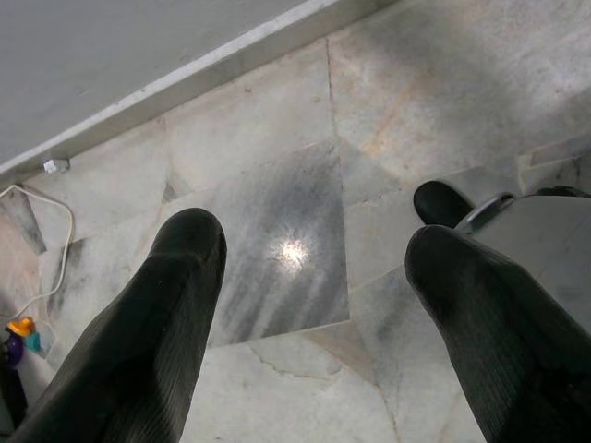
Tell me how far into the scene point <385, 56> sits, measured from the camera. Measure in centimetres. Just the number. 61.0
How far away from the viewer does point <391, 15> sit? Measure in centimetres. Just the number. 60.0
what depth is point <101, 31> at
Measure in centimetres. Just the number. 49.8
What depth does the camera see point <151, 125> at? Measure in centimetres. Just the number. 77.7
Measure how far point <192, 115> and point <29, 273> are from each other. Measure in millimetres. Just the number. 627
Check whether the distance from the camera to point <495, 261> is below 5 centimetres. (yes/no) No
